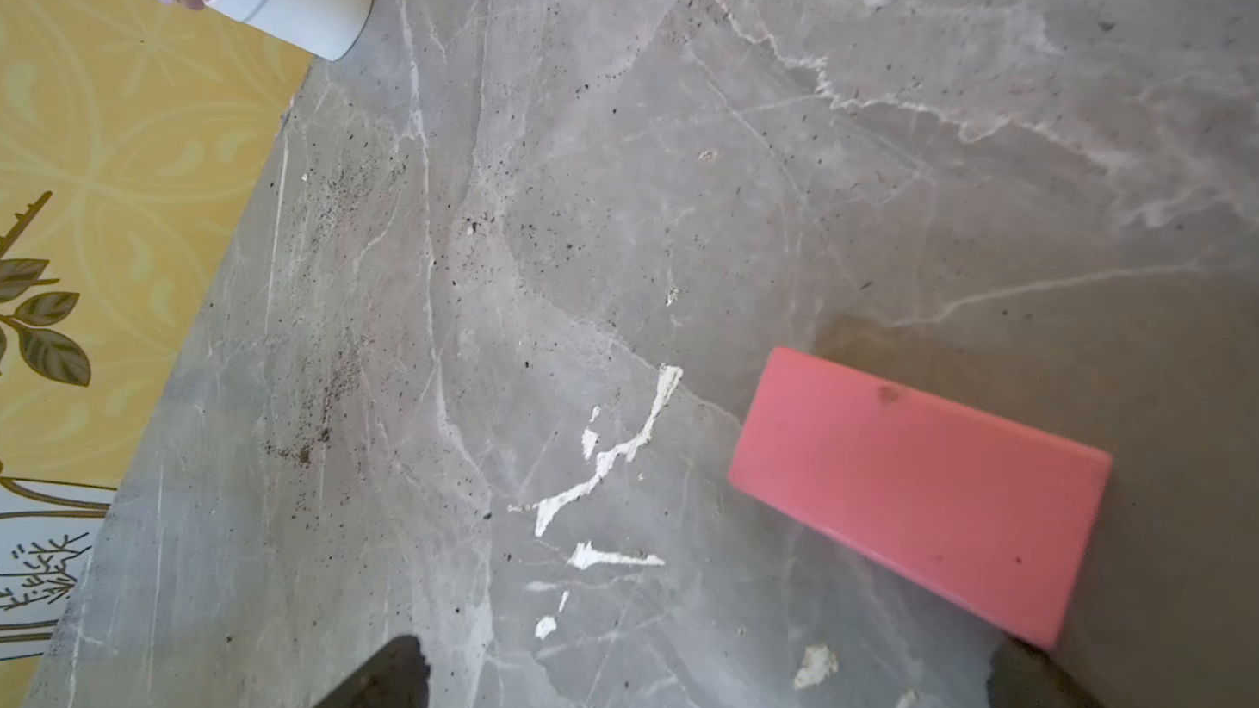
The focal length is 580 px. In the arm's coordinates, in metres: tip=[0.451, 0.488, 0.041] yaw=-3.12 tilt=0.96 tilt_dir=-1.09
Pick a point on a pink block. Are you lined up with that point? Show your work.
Pink block: pixel (956, 493)
Where the gripper would land if lowered vertically: (772, 653)
Error right in the image ≈ 0.042 m
Error up in the image ≈ 0.025 m
Image right, in the arm's axes = (cos(yaw), sin(yaw)) = (cos(-3.12), sin(-3.12)) = (-1.000, -0.022)
Image up, in the arm's axes = (-sin(yaw), cos(yaw)) = (0.022, -1.000)
Move = error right × image right + error up × image up = 0.042 × (-1.000, -0.022) + 0.025 × (0.022, -1.000) = (-0.041, -0.026) m
New position = tip + move = (0.451, 0.488) + (-0.041, -0.026) = (0.410, 0.462) m
Distance to move = √((-0.041)² + (-0.026)²) = 0.049 m
Lined up (within 0.02 m)? 0.049 ≥ 0.02, so no
